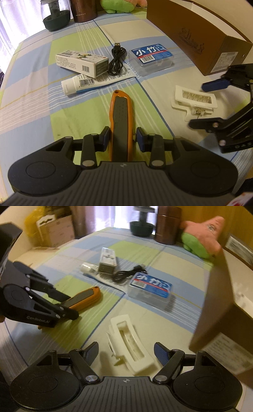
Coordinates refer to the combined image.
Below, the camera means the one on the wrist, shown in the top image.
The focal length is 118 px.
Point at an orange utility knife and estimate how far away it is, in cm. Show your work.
Location: (121, 111)
Edge pixels: (110, 125), (132, 125)
Size in pixels = 132 - 110 = 22 px
Actual size ≈ 3.0 cm
Depth = focal length × actual size / size in pixels = 118 × 3.0 / 22 = 16.1 cm
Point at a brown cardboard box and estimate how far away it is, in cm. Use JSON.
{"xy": [194, 35], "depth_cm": 20.9}
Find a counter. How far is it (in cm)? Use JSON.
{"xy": [31, 111], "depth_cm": 18.7}
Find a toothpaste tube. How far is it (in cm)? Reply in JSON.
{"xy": [76, 85], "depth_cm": 19.1}
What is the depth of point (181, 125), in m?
0.174
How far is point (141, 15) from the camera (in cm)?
41.4
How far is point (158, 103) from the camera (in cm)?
19.6
